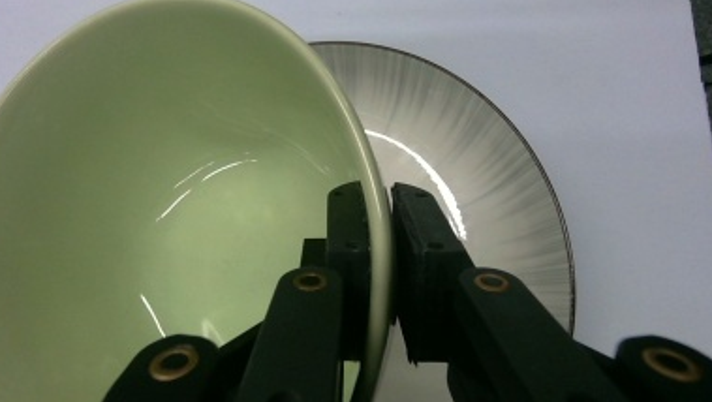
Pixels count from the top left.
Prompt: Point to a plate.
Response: (481, 164)

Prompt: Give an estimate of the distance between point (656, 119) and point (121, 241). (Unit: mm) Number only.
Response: 216

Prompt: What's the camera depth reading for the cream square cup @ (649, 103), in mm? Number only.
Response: No cream square cup in view

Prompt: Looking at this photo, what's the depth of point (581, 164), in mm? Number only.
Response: 155

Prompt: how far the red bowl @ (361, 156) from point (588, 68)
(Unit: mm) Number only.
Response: No red bowl in view

